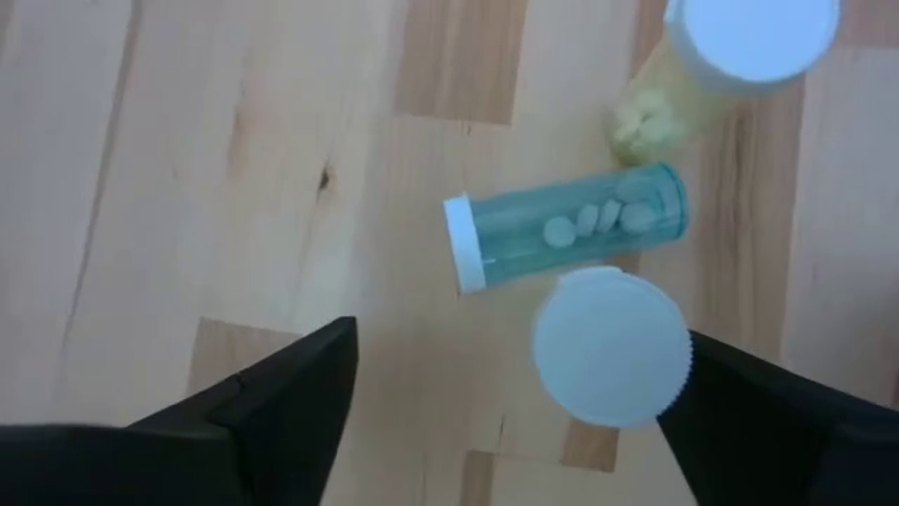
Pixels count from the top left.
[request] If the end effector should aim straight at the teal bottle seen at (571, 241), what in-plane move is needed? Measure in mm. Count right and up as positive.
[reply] 22, 17
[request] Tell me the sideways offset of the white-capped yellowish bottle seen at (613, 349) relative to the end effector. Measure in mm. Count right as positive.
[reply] 14
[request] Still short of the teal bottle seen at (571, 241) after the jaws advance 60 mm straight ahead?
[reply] no
